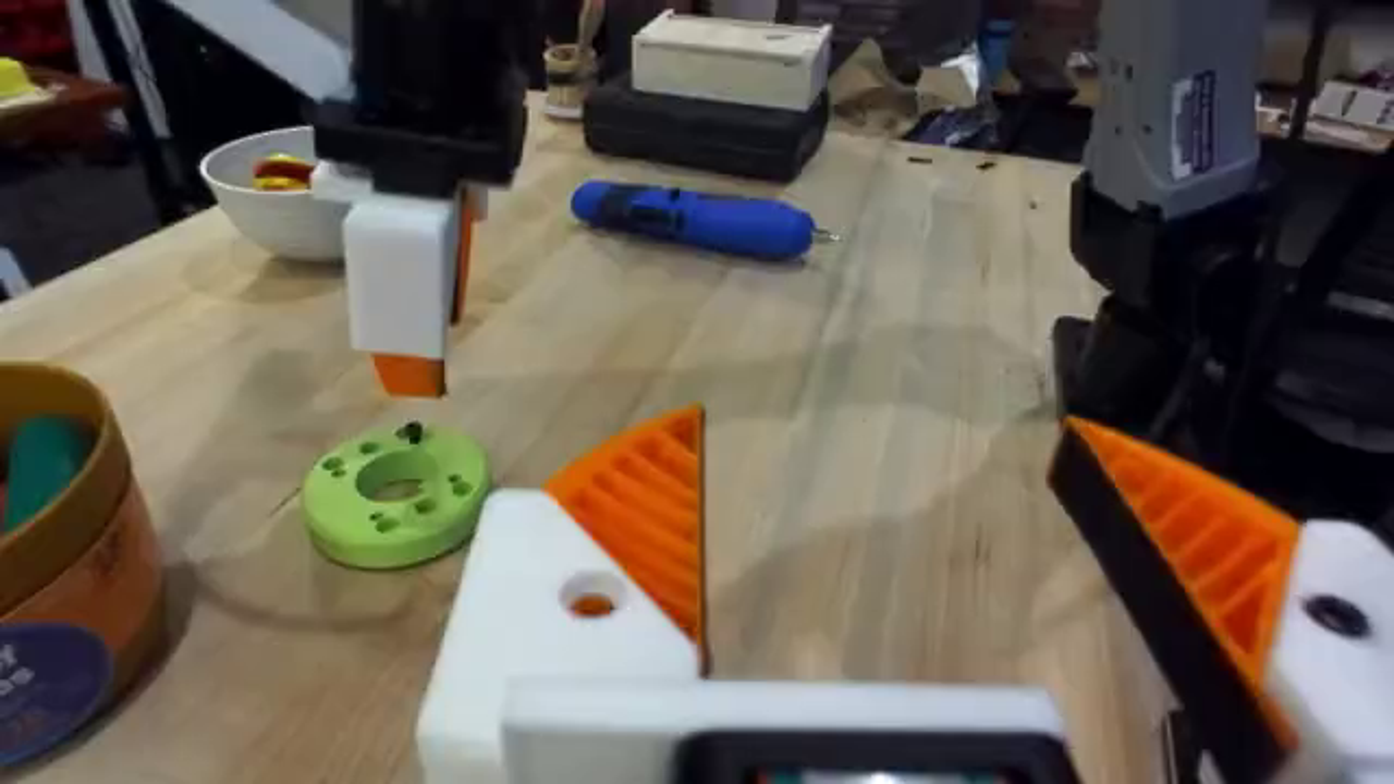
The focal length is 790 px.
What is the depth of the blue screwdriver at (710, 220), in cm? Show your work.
True span ≈ 22.5 cm
Edge pixels: (574, 197), (834, 241)
Span in the image = sqrt((834 - 574)^2 + (241 - 197)^2) = 264 px
Distance = focal length * true span / span in the image = 790 * 22.5 / 264 = 67.3 cm
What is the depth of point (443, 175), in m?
0.272
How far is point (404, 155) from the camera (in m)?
0.265
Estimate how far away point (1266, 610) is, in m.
0.154
